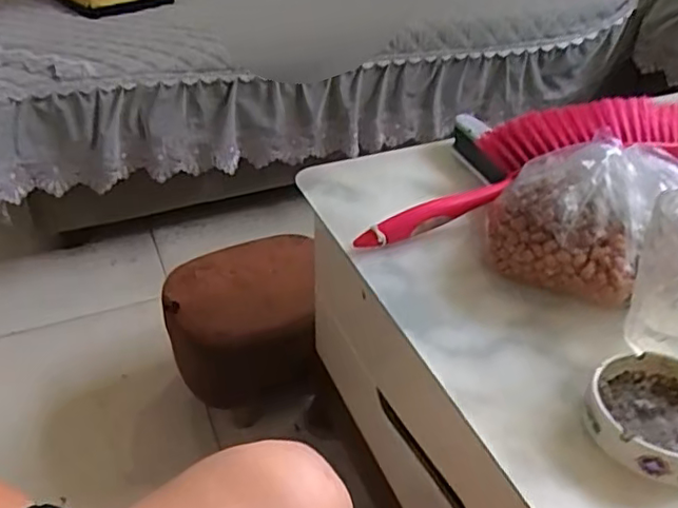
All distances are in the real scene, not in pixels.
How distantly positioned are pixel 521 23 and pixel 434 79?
0.259m

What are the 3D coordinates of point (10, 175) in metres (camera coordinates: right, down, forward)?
(-0.605, -0.145, 1.142)

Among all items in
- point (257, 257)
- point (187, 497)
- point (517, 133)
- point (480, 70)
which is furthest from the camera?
point (480, 70)

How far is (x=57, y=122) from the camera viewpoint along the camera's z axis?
1146 mm

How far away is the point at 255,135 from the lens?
4.493 feet

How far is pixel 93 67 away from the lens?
1168 mm

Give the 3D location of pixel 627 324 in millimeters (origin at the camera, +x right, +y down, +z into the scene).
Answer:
(241, 59, 552)

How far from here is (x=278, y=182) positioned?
1.409m

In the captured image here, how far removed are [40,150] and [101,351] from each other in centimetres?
39.7

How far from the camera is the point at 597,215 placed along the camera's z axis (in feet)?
1.877

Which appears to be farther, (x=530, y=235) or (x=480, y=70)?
(x=480, y=70)

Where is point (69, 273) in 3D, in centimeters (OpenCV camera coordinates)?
(-60.4, 4.4, 139.6)

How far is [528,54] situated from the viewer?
155.0cm

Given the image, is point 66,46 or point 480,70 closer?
point 66,46

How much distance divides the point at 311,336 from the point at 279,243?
0.733 feet

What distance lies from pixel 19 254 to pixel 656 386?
137.8 centimetres

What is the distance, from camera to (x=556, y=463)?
461mm

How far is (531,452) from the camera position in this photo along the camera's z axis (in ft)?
1.529

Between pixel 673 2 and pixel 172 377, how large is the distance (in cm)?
143.4

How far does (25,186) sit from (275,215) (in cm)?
55.6

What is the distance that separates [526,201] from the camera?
604 mm

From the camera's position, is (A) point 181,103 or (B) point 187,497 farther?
(A) point 181,103

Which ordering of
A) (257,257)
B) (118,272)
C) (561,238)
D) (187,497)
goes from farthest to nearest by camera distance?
(118,272) > (257,257) > (561,238) > (187,497)
